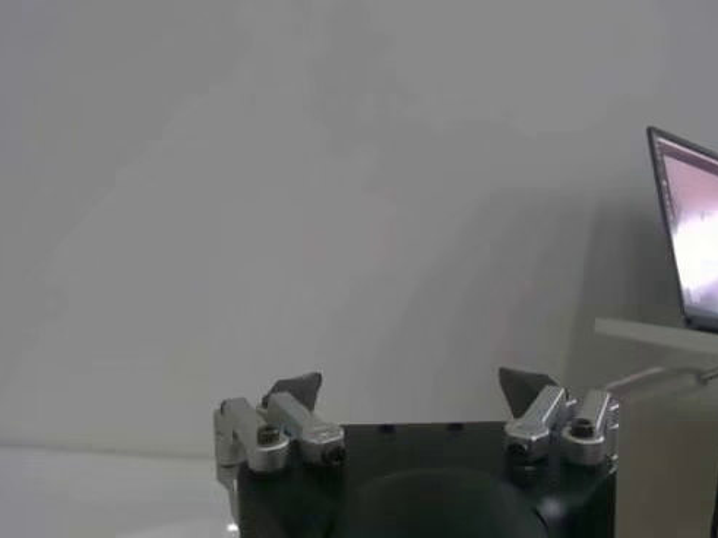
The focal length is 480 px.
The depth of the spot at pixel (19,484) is 39.8 cm.
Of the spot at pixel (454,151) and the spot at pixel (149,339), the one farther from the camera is the spot at pixel (454,151).
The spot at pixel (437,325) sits 57.6 cm from the camera.
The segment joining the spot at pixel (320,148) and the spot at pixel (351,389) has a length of 27.4 cm.
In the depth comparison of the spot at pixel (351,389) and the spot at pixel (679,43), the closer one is the spot at pixel (351,389).
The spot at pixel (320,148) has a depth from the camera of 54.6 cm.
